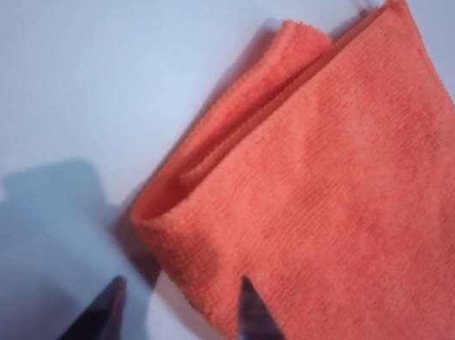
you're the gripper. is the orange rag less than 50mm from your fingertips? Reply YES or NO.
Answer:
NO
